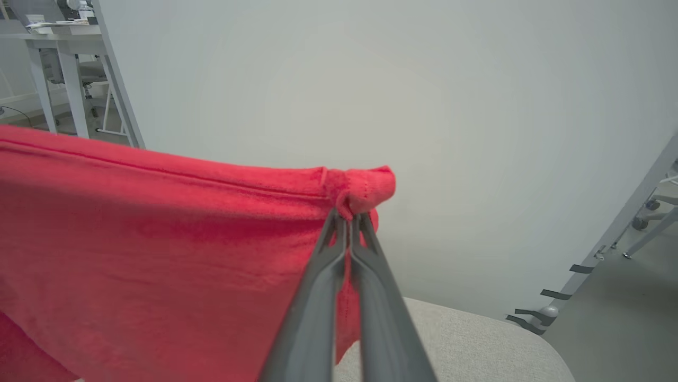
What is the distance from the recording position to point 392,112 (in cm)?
49.8

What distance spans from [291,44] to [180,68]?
0.947 ft

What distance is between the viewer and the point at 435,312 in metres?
0.458

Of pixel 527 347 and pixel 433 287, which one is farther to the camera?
pixel 433 287

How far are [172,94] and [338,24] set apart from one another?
451 millimetres

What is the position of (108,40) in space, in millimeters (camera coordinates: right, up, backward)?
(-560, 365, -605)

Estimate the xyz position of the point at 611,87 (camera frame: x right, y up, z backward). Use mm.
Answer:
(419, 156, -376)

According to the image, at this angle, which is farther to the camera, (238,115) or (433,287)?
(433,287)

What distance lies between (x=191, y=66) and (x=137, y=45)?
152 millimetres

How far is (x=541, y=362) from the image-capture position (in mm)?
398

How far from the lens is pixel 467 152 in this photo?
49.5cm

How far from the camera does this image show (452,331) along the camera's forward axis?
0.426m

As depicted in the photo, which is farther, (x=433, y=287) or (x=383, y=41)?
(x=433, y=287)

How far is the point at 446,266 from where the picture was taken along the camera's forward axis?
64.7cm

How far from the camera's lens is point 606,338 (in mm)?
847

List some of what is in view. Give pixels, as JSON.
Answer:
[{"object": "garment", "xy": [158, 238]}]

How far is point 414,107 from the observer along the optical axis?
0.482 meters

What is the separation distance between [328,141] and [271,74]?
0.585ft
